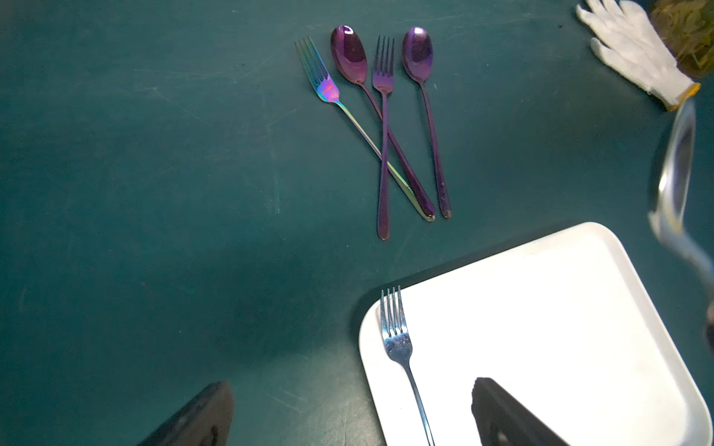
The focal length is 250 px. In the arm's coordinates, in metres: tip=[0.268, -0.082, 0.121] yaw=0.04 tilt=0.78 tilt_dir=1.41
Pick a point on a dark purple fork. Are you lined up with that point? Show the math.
Dark purple fork: pixel (383, 75)
Where the gripper would land if lowered straight down: (327, 337)
Error right in the picture: about 0.053 m
Error up in the picture: about 0.247 m
Picture right, in the arm's axes = (cos(yaw), sin(yaw)) = (cos(0.04), sin(0.04)) = (0.999, 0.040)
Picture up, in the arm's axes = (-sin(yaw), cos(yaw)) = (-0.040, 0.999)
Move = error right * picture right + error up * picture up = 0.053 * (0.999, 0.040) + 0.247 * (-0.040, 0.999) = (0.043, 0.249) m
Goal = tip + move = (0.268, -0.082) + (0.043, 0.249) = (0.311, 0.167) m
Length of the move = sqrt(0.043^2 + 0.249^2) = 0.253 m
Lined up (within 0.02 m)? 0.253 >= 0.02, so no
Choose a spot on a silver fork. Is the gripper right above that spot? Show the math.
Silver fork: pixel (395, 333)
Where the gripper would land if lowered straight down: (327, 337)
Error right in the picture: about 0.055 m
Error up in the picture: about 0.002 m
Picture right, in the arm's axes = (cos(yaw), sin(yaw)) = (cos(0.04), sin(0.04)) = (0.999, 0.040)
Picture up, in the arm's axes = (-sin(yaw), cos(yaw)) = (-0.040, 0.999)
Move = error right * picture right + error up * picture up = 0.055 * (0.999, 0.040) + 0.002 * (-0.040, 0.999) = (0.055, 0.004) m
Goal = tip + move = (0.268, -0.082) + (0.055, 0.004) = (0.323, -0.078) m
Length of the move = sqrt(0.055^2 + 0.004^2) = 0.055 m
Lined up (within 0.02 m)? 0.055 >= 0.02, so no
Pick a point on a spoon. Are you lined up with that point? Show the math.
Spoon: pixel (417, 51)
Where the gripper would land if lowered straight down: (327, 337)
Error right in the picture: about 0.091 m
Error up in the picture: about 0.276 m
Picture right, in the arm's axes = (cos(yaw), sin(yaw)) = (cos(0.04), sin(0.04)) = (0.999, 0.040)
Picture up, in the arm's axes = (-sin(yaw), cos(yaw)) = (-0.040, 0.999)
Move = error right * picture right + error up * picture up = 0.091 * (0.999, 0.040) + 0.276 * (-0.040, 0.999) = (0.080, 0.279) m
Goal = tip + move = (0.268, -0.082) + (0.080, 0.279) = (0.348, 0.197) m
Length of the move = sqrt(0.080^2 + 0.279^2) = 0.290 m
Lined up (within 0.02 m)? 0.290 >= 0.02, so no
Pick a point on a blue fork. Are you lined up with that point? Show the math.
Blue fork: pixel (321, 81)
Where the gripper would land if lowered straight down: (327, 337)
Error right in the picture: about -0.013 m
Error up in the picture: about 0.229 m
Picture right, in the arm's axes = (cos(yaw), sin(yaw)) = (cos(0.04), sin(0.04)) = (0.999, 0.040)
Picture up, in the arm's axes = (-sin(yaw), cos(yaw)) = (-0.040, 0.999)
Move = error right * picture right + error up * picture up = -0.013 * (0.999, 0.040) + 0.229 * (-0.040, 0.999) = (-0.022, 0.228) m
Goal = tip + move = (0.268, -0.082) + (-0.022, 0.228) = (0.246, 0.146) m
Length of the move = sqrt((-0.022)^2 + 0.228^2) = 0.229 m
Lined up (within 0.02 m)? 0.229 >= 0.02, so no
